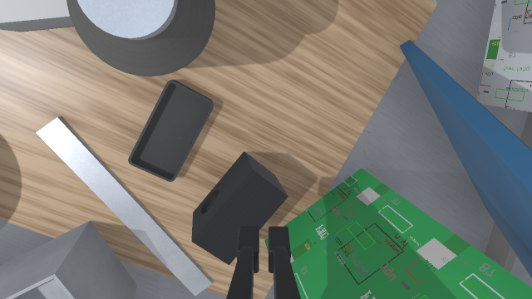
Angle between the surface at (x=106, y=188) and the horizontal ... 0 deg
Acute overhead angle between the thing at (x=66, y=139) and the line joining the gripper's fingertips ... 55 deg
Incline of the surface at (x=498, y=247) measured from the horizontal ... 90 deg
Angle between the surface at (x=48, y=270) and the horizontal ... 90 deg
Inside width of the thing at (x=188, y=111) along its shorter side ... 3 cm
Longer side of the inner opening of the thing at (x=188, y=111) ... 6 cm
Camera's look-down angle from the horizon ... 72 deg
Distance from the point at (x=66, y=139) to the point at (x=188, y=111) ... 8 cm
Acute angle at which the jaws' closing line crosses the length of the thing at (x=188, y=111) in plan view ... 60 deg
